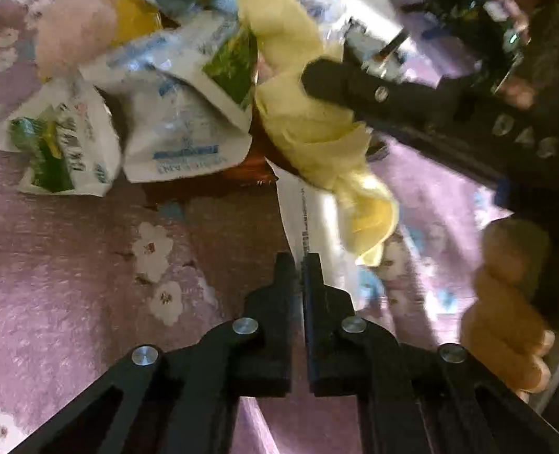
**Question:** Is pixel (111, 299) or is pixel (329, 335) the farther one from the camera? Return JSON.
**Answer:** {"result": "pixel (111, 299)"}

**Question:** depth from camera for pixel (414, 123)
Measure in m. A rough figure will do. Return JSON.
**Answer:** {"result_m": 0.10}

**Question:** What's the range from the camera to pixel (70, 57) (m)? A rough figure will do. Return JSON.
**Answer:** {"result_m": 0.10}

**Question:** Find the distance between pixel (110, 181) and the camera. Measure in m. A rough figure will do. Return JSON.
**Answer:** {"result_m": 0.12}

